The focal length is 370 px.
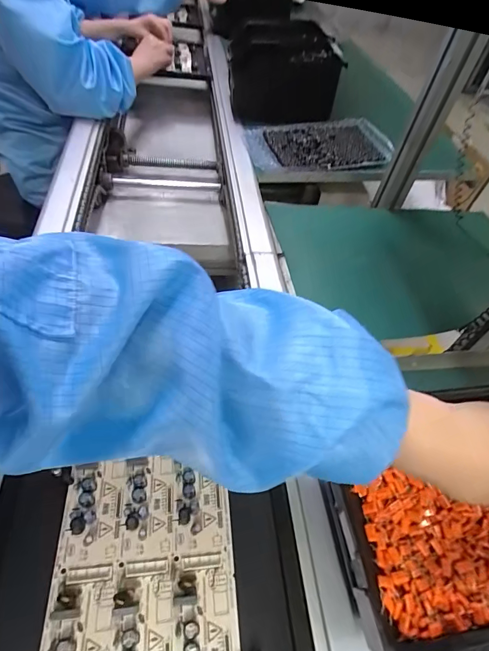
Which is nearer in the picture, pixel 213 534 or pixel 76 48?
pixel 213 534

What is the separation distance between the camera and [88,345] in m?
0.194

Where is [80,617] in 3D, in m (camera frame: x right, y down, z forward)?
(-0.118, 0.210, 0.268)

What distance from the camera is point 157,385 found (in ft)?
0.675

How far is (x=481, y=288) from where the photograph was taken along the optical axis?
59.5 centimetres

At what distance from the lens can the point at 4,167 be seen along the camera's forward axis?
35.30 inches

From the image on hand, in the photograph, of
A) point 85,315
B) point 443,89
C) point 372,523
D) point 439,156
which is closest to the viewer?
point 85,315

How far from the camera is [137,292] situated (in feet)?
0.645

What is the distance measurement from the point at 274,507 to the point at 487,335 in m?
0.324

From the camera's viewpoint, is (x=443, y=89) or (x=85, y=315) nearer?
(x=85, y=315)

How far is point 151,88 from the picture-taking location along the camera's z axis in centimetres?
88.6

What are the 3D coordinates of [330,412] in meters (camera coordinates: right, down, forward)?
(0.044, 0.045, 0.192)

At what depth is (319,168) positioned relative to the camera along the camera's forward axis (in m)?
0.630

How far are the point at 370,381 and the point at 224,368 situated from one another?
7.7 cm

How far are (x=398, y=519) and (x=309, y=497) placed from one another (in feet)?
0.237

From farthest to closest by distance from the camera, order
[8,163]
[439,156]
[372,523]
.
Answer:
[8,163], [439,156], [372,523]

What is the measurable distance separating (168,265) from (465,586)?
0.284 metres

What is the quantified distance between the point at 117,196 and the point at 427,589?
0.749 meters

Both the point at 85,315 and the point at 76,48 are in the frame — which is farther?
the point at 76,48

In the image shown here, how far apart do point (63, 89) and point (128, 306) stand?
683 mm

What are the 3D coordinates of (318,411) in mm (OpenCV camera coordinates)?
(39, 45, 193)

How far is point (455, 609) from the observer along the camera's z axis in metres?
0.240

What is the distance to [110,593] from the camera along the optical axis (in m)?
0.278
